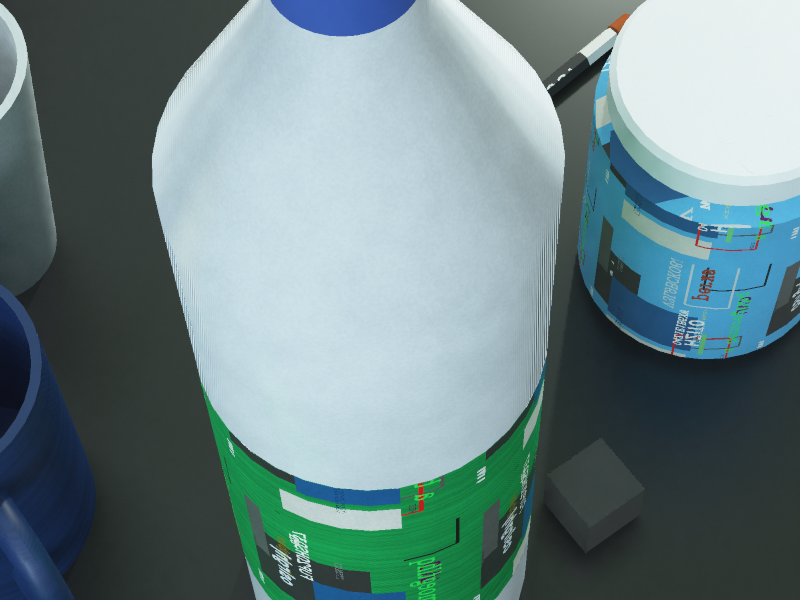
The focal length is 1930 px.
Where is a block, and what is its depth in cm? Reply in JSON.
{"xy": [593, 494], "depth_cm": 60.0}
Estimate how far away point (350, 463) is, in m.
0.445
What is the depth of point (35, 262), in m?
0.655
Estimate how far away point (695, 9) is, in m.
0.579
